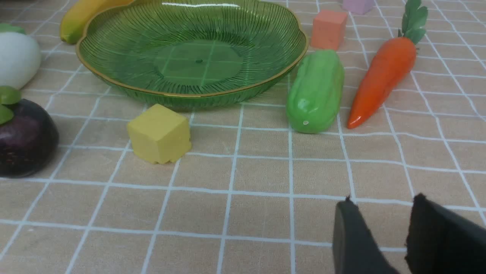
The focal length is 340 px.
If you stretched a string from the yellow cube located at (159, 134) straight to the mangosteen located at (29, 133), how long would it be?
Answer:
94 millimetres or so.
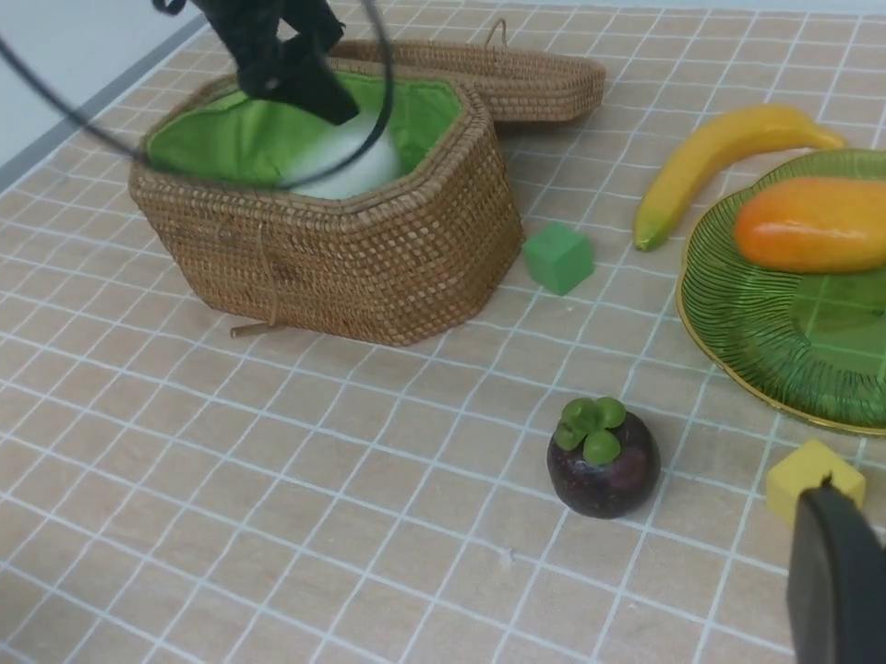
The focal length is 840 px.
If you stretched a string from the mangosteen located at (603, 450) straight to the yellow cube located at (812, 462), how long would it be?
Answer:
109 millimetres or so.
